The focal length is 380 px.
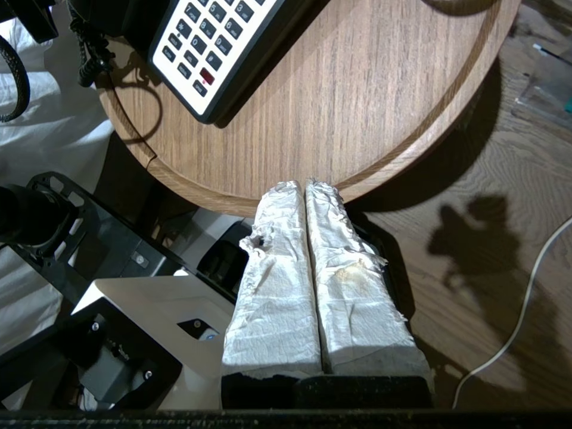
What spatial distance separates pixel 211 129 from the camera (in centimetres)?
36.7

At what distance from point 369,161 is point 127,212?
79.9 cm

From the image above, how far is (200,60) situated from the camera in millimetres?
319

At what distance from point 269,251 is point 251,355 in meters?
0.03

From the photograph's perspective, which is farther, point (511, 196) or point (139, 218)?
point (139, 218)

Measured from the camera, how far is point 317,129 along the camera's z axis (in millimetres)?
327

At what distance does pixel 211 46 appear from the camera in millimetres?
311

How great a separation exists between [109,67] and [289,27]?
20.9cm

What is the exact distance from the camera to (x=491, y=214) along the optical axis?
81.5cm

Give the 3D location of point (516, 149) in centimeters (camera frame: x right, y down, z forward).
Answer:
(46.0, -12.9, 77.9)

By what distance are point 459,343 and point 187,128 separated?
0.81m

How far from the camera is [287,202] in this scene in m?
0.11

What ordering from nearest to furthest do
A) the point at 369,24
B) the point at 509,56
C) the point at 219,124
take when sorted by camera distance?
the point at 369,24, the point at 219,124, the point at 509,56

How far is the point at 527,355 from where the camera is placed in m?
0.84

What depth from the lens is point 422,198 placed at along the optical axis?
86.4 centimetres

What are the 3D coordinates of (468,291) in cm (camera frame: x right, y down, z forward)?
(40.3, 17.0, 86.2)

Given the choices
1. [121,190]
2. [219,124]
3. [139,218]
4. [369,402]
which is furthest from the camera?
[139,218]

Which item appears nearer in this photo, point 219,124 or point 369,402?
point 369,402

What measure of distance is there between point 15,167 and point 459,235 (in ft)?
2.88

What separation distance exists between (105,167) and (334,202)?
0.80 metres

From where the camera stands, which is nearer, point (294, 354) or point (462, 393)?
point (294, 354)

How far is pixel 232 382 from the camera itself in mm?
69

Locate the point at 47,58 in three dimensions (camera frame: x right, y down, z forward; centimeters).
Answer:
(-34.8, -22.8, 53.9)
